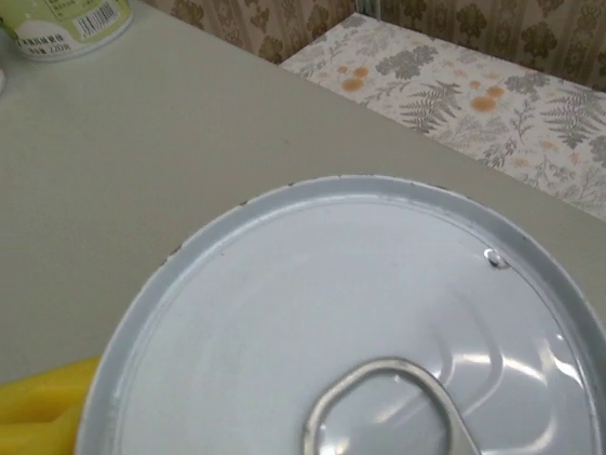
how far forward must the claw go to be level with the greenish label
I need it in centimeters. Answer: 19.0cm
Looking down from my wrist, is the greenish label off to my left? Answer: Yes
Please report the left/right offset of the pale pull-tab lid at (457, 444) from the gripper. I need it in centimeters. Answer: Right 1.3cm
In the wrist-mounted camera's picture, how far above or below the tool's aim does the greenish label appear? I need it in centimeters. Answer: Up 7.1cm
Could you estimate how far the pale pull-tab lid at (457, 444) is from the camera? I need it in centimeters. Answer: 5.5cm
